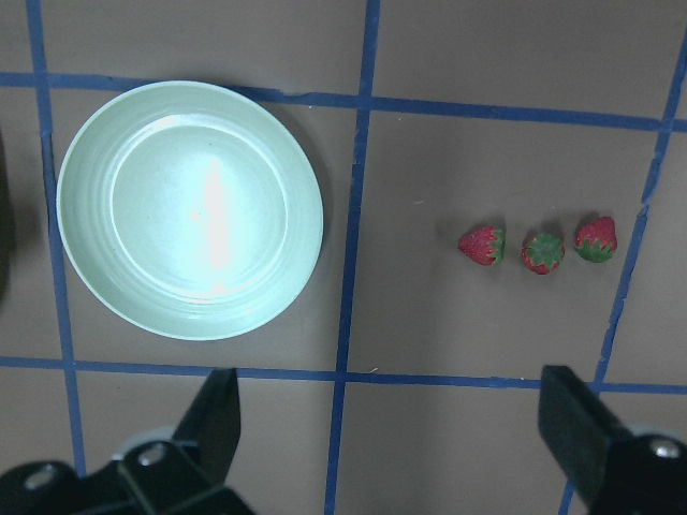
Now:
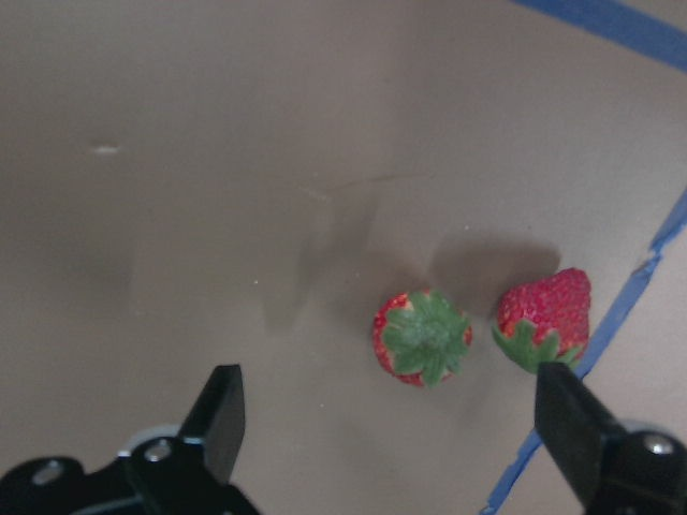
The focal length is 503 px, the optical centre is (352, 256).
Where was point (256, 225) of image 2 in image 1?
[469, 219]
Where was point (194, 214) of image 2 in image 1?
[447, 218]
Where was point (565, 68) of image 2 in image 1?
[577, 139]
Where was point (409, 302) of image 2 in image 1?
[534, 238]
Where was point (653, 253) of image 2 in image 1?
[643, 204]
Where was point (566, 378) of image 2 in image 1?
on the gripper
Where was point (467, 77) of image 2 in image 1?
[540, 151]
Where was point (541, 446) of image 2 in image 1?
[619, 316]
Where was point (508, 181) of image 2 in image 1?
[565, 185]
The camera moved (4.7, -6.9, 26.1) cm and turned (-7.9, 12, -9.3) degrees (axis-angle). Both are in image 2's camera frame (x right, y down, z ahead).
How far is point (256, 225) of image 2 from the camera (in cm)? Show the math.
Same point in image 1: (469, 219)
Lens distortion: small
Without the rotation = (469, 219) rotated by (7.9, -12, 9.3) degrees = (373, 161)
Shift in x = 373 - 256 = 117 px
Pixels from centre = 373 - 352 = 21 px
Depth = (focal length * move right - pixels from centre * move ahead) / shift = (503 * 4.7 - 21 * 26.1) / 117 = (2364.1 - 548.1) / 117 = 1816 / 117 = 15.5 cm
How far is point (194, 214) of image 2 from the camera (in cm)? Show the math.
Same point in image 1: (447, 218)
Lens distortion: small
Without the rotation = (447, 218) rotated by (7.9, -12, 9.3) degrees = (352, 156)
Shift in x = 352 - 194 = 158 px
Pixels from centre = 352 - 352 = 0 px
Depth = (focal length * move right - pixels from centre * move ahead) / shift = (503 * 4.7 - 0 * 26.1) / 158 = (2364.1 - 0) / 158 = 2364.1 / 158 = 15.0 cm
